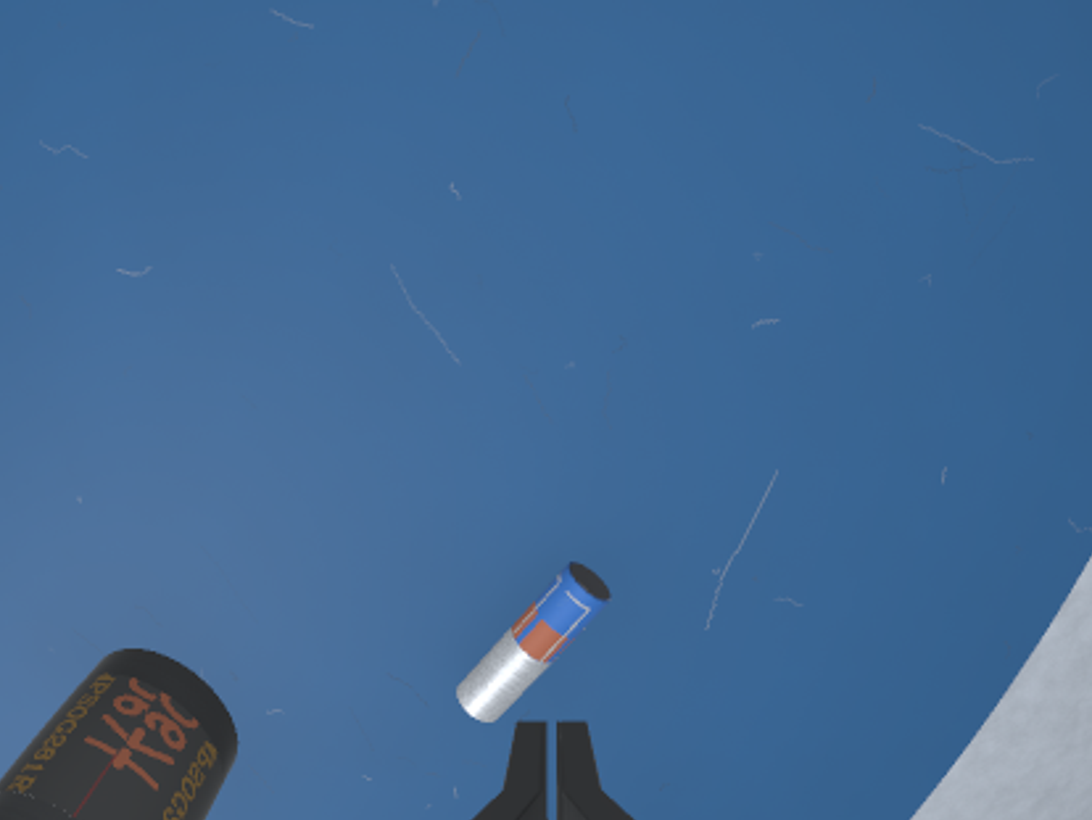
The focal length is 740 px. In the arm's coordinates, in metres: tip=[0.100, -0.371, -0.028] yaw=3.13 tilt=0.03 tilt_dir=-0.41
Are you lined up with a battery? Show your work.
Battery: pixel (534, 642)
Going straight down, the gripper lands at: (555, 642)
Error right in the picture: about -0.005 m
Error up in the picture: about 0.009 m
Picture right, in the arm's axes = (cos(yaw), sin(yaw)) = (cos(3.13), sin(3.13)) = (-1.000, 0.012)
Picture up, in the arm's axes = (-sin(yaw), cos(yaw)) = (-0.012, -1.000)
Move = error right * picture right + error up * picture up = -0.005 * (-1.000, 0.012) + 0.009 * (-0.012, -1.000) = (0.005, -0.009) m
Goal = tip + move = (0.100, -0.371) + (0.005, -0.009) = (0.105, -0.380) m
Distance to move = sqrt(0.005^2 + (-0.009)^2) = 0.010 m
Lined up (within 0.02 m)? 0.010 < 0.02, so yes
